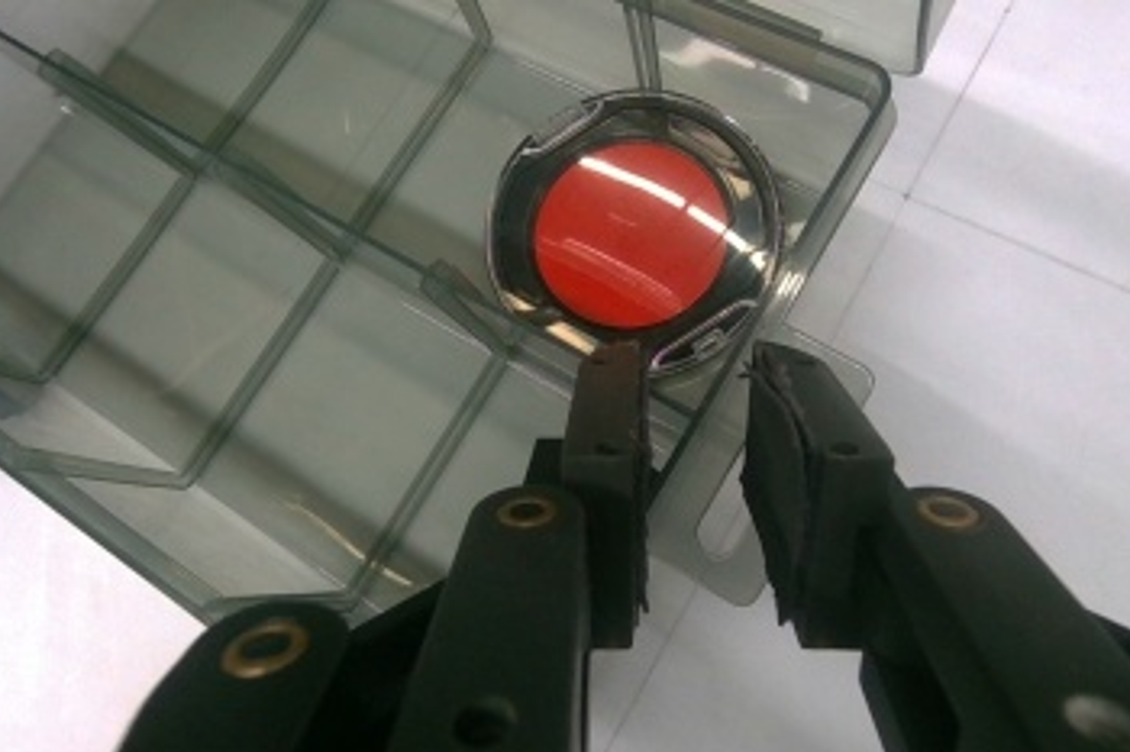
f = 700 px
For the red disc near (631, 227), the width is 39 mm.
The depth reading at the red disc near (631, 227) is 143 mm.
